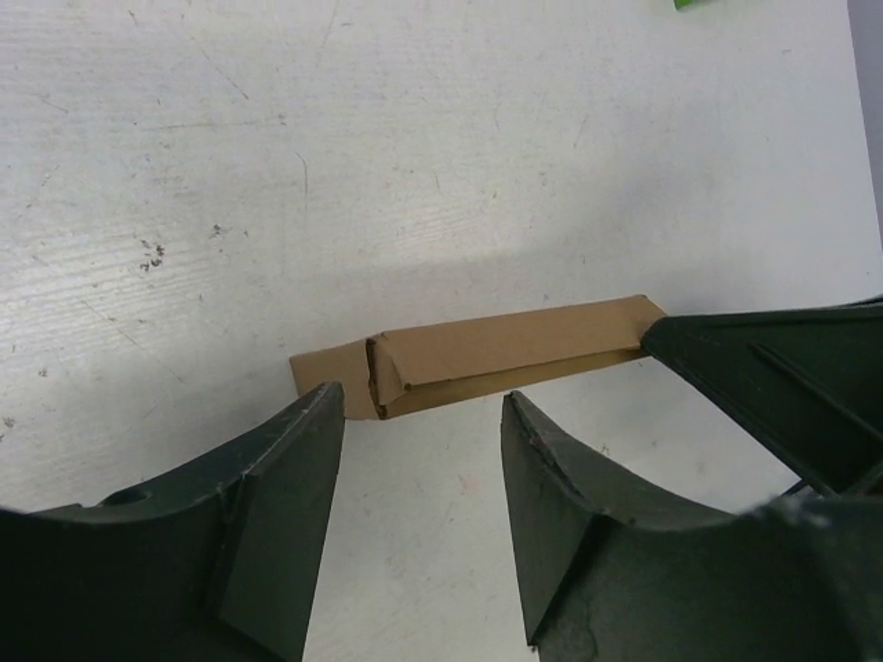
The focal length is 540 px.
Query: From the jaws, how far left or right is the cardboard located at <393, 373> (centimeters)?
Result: left by 0.8 centimetres
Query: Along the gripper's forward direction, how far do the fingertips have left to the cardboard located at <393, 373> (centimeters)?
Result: about 1.0 centimetres
